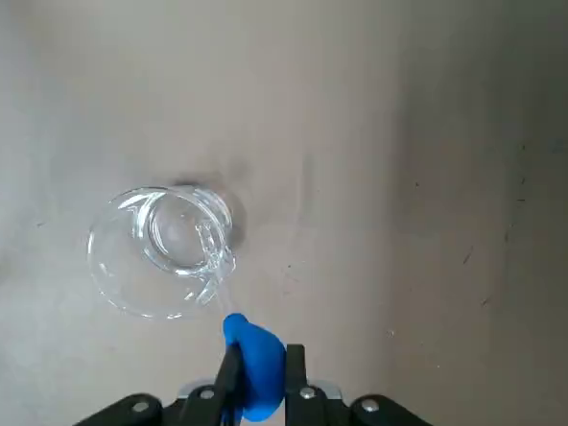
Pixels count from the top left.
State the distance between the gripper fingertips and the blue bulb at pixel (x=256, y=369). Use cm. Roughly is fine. 2 centimeters
